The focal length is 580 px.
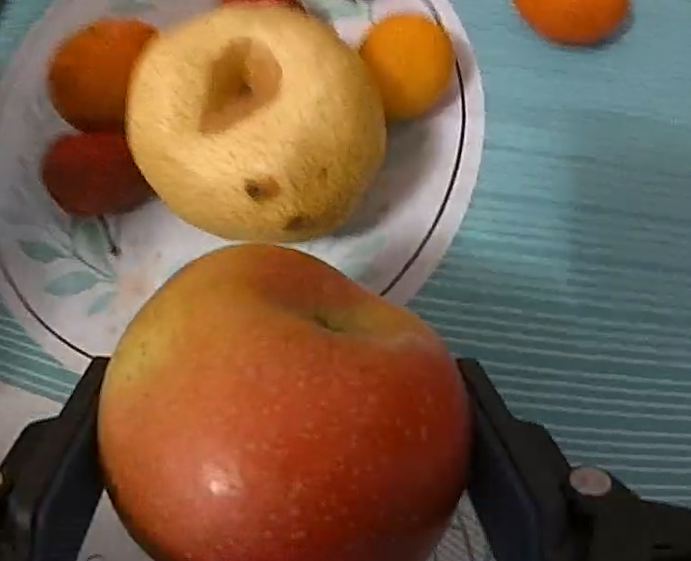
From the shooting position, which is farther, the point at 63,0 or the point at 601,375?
the point at 63,0

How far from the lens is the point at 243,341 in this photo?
0.08 meters

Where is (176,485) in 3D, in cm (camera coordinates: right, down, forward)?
(-2.4, 3.0, 7.7)

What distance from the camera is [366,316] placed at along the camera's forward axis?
0.10 meters

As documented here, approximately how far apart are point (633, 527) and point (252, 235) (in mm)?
113

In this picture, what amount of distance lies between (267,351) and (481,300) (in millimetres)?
105

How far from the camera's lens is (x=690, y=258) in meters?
0.17

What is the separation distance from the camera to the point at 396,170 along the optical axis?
0.18 metres

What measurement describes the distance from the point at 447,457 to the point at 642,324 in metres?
0.11

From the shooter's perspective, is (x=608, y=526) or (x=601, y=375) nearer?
(x=608, y=526)

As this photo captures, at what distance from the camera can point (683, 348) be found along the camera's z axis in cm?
16.3

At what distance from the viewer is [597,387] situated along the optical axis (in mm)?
164

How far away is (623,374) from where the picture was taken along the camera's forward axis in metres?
0.16

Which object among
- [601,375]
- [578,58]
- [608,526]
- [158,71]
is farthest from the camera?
[578,58]

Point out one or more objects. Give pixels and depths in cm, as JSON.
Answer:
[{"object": "plate", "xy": [94, 281], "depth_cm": 18.7}, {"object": "big yellow pear", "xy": [254, 124], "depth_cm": 13.3}, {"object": "red-yellow apple", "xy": [282, 431], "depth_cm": 7.7}]

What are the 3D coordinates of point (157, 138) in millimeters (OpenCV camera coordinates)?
(-48, -36, 138)

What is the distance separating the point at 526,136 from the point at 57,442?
165mm

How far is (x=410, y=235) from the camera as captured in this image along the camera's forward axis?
0.18 m
